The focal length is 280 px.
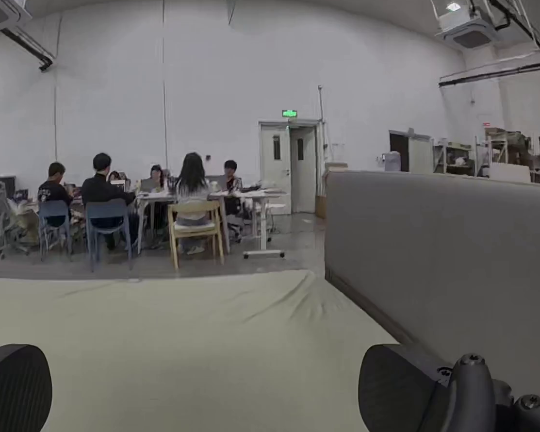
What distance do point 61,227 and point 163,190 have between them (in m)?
1.666

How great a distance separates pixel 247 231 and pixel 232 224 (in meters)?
0.296

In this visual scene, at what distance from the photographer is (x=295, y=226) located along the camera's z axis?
5.324m

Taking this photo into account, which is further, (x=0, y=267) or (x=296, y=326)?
(x=0, y=267)

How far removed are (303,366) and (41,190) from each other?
3.478m

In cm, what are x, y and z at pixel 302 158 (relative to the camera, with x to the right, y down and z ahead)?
(82.3, -139.9, 681.5)

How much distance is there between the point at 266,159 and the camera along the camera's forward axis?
6265 millimetres

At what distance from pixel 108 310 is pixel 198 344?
0.434 m

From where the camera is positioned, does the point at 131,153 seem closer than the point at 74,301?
No

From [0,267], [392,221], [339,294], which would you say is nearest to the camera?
[392,221]

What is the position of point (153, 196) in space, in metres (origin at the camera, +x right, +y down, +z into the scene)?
(-1.485, -0.252, 3.307)

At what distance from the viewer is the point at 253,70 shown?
227.03 inches

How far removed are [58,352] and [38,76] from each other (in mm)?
6952

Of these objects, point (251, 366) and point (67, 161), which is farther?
point (67, 161)

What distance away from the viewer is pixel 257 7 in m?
5.547

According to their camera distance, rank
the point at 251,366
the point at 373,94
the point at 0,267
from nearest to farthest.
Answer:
1. the point at 251,366
2. the point at 0,267
3. the point at 373,94

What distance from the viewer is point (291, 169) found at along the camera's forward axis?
6.841 metres

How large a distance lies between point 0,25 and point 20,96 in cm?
337.8

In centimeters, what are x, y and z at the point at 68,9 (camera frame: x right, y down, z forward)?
(-449.0, -516.7, 417.1)

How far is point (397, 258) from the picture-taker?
0.843 metres

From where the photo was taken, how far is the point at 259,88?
5871mm

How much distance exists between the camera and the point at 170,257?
3.247 m

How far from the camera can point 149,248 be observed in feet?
11.848
